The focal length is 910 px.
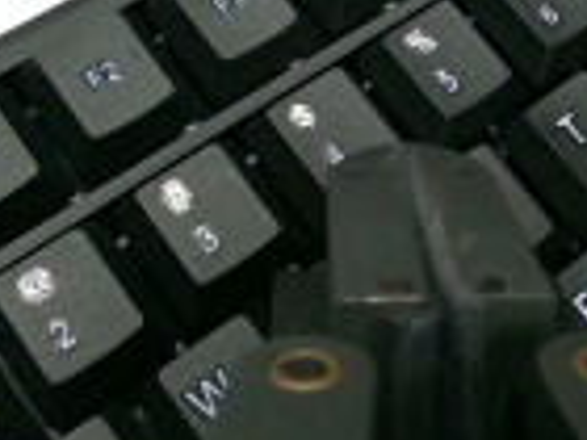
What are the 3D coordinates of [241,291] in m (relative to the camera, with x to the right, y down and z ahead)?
(-0.006, 0.008, 0.108)

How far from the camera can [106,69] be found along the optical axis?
0.112 meters

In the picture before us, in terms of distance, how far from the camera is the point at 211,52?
0.378 feet

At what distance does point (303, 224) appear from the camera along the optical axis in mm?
113

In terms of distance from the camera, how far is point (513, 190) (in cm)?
11.5

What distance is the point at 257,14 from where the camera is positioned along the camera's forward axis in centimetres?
11.7

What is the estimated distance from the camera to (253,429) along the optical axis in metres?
0.064

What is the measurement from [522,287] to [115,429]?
49 millimetres

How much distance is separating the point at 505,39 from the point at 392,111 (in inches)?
0.78

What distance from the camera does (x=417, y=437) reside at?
0.255ft

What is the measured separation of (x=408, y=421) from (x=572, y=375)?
0.016 meters

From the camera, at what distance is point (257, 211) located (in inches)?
4.29

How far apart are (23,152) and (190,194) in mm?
20

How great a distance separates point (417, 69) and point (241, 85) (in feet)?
0.075

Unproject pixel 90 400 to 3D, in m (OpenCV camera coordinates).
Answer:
(-0.022, 0.020, 0.104)

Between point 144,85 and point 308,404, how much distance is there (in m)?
0.058

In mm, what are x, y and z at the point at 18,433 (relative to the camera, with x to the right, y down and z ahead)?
(-30, 23, 101)

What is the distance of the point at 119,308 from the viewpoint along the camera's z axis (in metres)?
0.104
